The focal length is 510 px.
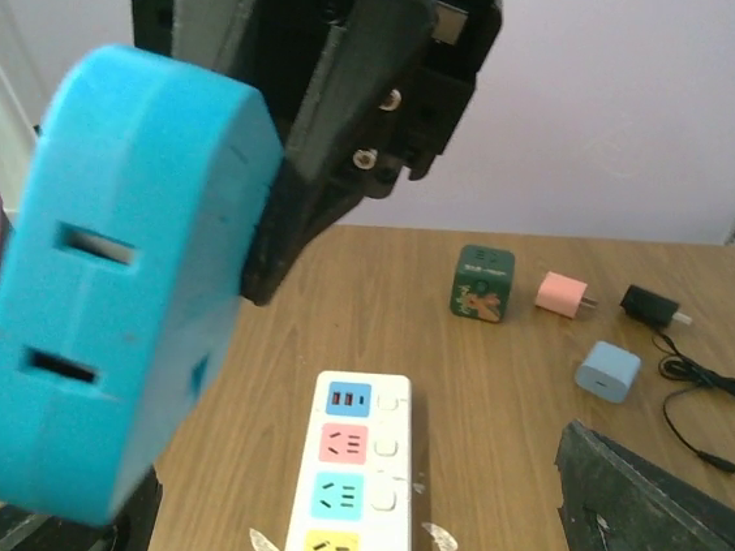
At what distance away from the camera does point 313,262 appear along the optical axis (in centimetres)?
61.4

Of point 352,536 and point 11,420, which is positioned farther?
point 352,536

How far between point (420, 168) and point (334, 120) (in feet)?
0.239

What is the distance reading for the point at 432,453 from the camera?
0.402 m

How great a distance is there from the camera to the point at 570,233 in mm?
731

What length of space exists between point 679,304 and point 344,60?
0.518 m

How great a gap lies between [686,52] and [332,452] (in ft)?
1.920

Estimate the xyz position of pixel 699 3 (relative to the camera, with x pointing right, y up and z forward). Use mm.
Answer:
(356, 292, 558)

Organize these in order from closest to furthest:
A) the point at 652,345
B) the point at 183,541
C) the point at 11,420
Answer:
the point at 11,420 → the point at 183,541 → the point at 652,345

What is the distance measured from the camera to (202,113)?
0.052m

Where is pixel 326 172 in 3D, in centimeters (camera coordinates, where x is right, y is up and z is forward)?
(-0.9, 2.2, 10.8)

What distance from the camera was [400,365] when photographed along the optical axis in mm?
480

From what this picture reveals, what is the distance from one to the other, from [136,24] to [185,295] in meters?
0.125

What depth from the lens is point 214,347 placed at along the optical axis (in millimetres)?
83

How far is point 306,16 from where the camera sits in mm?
136

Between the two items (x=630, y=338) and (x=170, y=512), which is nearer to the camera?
(x=170, y=512)

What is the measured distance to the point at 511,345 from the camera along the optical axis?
507mm

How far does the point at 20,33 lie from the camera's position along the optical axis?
0.345 m

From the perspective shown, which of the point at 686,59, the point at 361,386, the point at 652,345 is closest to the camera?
the point at 361,386

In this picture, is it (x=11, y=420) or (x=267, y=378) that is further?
(x=267, y=378)

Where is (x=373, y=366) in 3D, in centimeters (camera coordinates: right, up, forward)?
(0.5, -8.6, 47.7)

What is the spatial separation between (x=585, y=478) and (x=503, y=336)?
446mm

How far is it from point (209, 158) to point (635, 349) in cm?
54.2
